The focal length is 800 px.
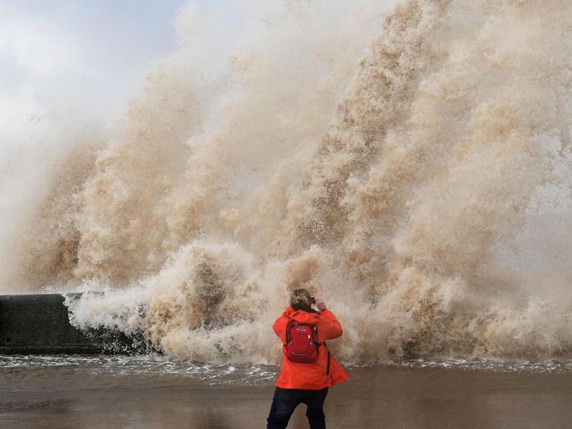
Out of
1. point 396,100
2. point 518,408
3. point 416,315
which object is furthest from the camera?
point 396,100

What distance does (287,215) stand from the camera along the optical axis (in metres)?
14.5

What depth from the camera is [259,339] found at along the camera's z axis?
10.5m

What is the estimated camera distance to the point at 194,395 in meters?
8.18

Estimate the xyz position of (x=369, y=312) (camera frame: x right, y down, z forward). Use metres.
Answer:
(1.11, 1.30, 10.63)

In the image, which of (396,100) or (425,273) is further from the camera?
(396,100)

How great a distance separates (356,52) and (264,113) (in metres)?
2.23

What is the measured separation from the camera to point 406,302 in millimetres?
11202

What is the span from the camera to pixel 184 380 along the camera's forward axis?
9.07 m

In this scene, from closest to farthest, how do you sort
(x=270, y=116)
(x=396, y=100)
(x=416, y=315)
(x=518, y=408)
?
(x=518, y=408) < (x=416, y=315) < (x=396, y=100) < (x=270, y=116)

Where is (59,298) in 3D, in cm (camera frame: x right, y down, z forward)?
(-319, 118, 1126)

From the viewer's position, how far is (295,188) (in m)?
14.6

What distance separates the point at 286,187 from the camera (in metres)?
15.7

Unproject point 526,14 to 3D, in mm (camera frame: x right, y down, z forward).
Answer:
(3917, -3248, 13128)

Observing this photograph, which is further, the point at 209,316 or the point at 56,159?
the point at 56,159

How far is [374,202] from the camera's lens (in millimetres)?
12975

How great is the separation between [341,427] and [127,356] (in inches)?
209

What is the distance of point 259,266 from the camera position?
12770 millimetres

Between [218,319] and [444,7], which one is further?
[444,7]

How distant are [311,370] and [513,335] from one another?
5.71 metres

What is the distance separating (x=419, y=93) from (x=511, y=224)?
2.81m

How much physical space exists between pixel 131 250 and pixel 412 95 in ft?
24.3

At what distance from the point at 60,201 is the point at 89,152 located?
150 cm
